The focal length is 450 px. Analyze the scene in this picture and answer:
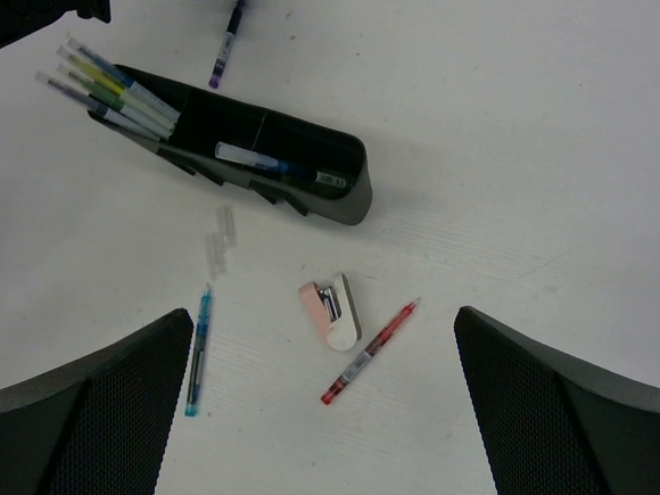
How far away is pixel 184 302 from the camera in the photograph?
1.415 feet

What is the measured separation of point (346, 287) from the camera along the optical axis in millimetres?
386

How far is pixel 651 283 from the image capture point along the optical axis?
14.12 inches

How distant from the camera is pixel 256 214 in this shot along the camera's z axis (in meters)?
0.431

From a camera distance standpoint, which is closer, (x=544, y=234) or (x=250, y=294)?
(x=544, y=234)

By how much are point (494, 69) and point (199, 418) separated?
42.0 centimetres

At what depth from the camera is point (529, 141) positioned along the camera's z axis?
39.3 centimetres

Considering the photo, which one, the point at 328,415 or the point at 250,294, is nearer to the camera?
the point at 328,415

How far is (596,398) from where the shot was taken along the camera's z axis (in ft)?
0.233

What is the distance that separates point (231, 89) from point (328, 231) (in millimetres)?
181

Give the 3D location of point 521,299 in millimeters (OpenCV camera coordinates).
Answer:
(161, 44, 375)

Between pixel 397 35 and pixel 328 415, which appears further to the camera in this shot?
pixel 397 35

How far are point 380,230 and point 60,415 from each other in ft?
1.138

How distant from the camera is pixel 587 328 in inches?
14.28

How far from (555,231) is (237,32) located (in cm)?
36.7

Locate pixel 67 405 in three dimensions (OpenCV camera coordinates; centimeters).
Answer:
(-4.6, 2.8, 7.7)

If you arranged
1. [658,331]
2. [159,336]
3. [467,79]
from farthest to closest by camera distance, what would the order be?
[467,79] > [658,331] > [159,336]

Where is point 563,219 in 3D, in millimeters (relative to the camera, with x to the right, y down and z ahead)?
(198, -24, 378)

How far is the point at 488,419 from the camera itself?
0.383 feet

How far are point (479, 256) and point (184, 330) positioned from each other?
304 millimetres

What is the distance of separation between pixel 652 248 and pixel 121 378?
0.408m

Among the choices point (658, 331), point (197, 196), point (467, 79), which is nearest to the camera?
point (658, 331)

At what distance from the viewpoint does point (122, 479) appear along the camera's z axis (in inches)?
3.79
